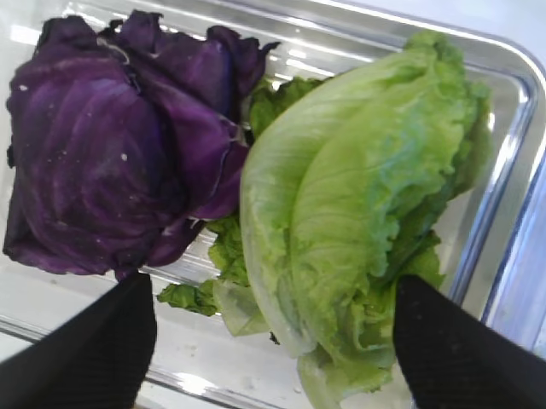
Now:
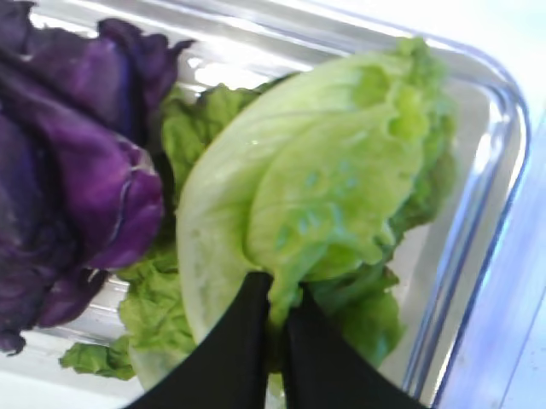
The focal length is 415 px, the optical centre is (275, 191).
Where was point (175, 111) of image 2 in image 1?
[261, 97]
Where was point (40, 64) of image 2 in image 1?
[164, 60]
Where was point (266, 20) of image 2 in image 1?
[336, 25]
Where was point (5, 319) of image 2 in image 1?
[127, 254]
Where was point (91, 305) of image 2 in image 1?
[184, 253]
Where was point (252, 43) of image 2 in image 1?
[323, 43]
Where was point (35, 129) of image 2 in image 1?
[161, 108]
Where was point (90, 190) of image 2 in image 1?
[198, 156]
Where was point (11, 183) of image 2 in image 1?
[145, 147]
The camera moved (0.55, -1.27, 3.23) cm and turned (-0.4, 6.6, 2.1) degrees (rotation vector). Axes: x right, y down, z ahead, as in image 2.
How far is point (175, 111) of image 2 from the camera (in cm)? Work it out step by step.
Same point in image 1: (261, 97)
Lens distortion: small
Without the rotation = (261, 97) rotated by (0.4, -6.6, -2.1) degrees = (209, 94)
Parallax in x = 209 - 175 = 34 px
Pixels from centre = 209 - 275 = -66 px
Depth = (focal length * move right - pixels from centre * move ahead) / parallax = (415 * 0.55 - (-66) * 3.23) / 34 = (228.25 - (-213.18)) / 34 = 441.43 / 34 = 13.0 cm
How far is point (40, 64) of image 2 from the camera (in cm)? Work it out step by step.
Same point in image 1: (164, 60)
Lens distortion: small
Without the rotation = (164, 60) rotated by (0.4, -6.6, -2.1) degrees = (106, 57)
Parallax in x = 106 - 40 = 66 px
Pixels from centre = 106 - 275 = -169 px
Depth = (focal length * move right - pixels from centre * move ahead) / parallax = (415 * 0.55 - (-169) * 3.23) / 66 = (228.25 - (-545.87)) / 66 = 774.12 / 66 = 11.7 cm
